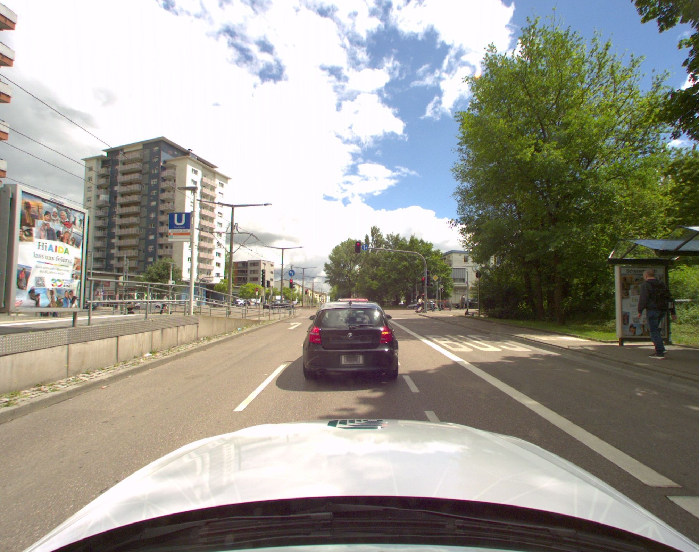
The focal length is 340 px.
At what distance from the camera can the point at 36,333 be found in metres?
5.24

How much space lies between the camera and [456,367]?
691 centimetres

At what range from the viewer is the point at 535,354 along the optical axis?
8.48m

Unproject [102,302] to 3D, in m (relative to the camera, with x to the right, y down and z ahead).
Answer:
(-4.94, 0.54, 6.76)

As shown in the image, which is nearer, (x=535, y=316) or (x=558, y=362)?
(x=558, y=362)

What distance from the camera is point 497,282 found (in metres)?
21.2

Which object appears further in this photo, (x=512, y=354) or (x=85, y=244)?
(x=512, y=354)

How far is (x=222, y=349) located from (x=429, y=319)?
1525cm

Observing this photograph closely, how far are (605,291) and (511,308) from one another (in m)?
6.90

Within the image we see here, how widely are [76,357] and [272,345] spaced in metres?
5.15

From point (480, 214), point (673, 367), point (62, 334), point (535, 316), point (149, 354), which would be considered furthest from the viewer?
point (535, 316)

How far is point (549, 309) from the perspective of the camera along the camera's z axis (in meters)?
19.3

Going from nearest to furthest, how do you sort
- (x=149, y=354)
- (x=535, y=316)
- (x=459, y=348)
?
(x=149, y=354) < (x=459, y=348) < (x=535, y=316)

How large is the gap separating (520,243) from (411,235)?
2323 inches

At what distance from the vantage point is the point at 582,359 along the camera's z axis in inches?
308

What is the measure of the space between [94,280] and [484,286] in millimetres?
21079

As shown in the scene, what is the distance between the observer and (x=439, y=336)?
12.3 meters

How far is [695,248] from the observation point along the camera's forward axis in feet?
26.0

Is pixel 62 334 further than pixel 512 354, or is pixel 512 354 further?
pixel 512 354

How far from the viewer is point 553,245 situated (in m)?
12.6

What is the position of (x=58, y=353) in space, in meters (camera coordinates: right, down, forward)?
(-4.84, 1.28, 5.58)

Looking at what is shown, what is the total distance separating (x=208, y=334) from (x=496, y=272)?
17.5 m

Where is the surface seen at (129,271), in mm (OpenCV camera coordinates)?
(-6853, -119, 10520)
